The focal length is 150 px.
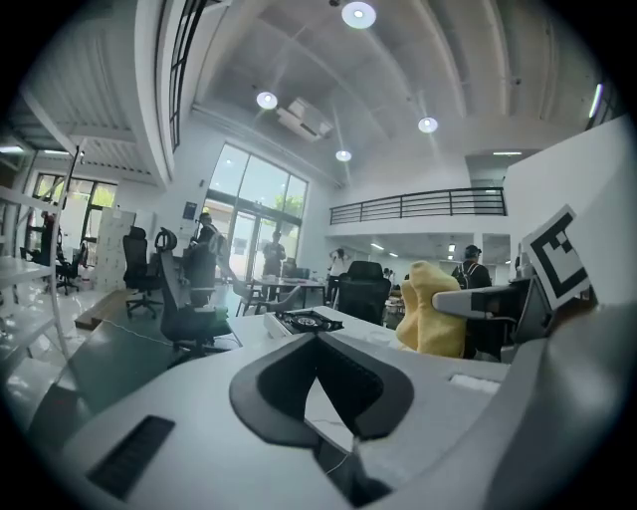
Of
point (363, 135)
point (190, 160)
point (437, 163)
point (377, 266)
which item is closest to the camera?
point (377, 266)

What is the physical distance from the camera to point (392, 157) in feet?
14.773

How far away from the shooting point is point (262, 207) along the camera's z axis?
4.681 meters

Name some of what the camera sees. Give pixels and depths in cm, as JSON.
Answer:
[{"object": "stove", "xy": [311, 322], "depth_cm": 57.9}, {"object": "cloth", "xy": [430, 309], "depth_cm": 16.9}]

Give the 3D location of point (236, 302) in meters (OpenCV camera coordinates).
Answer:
(-1.712, 0.959, 2.905)

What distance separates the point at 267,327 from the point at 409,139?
6.435 metres

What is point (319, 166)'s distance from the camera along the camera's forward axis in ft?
17.380

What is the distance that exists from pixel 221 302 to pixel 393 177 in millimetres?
6074

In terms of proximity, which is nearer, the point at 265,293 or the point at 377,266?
the point at 377,266

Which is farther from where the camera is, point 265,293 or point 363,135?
point 363,135

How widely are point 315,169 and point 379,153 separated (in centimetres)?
258.7

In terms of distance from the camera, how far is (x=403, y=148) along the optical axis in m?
4.213

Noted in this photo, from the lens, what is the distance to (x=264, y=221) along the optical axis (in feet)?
15.645

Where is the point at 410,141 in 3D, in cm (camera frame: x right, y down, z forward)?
(324.1, -400.8, 397.2)

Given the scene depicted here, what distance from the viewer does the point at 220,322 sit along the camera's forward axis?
88.1 cm

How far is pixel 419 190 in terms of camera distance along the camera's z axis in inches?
152.74

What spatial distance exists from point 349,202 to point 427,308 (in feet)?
19.723

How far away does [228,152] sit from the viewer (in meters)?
3.694
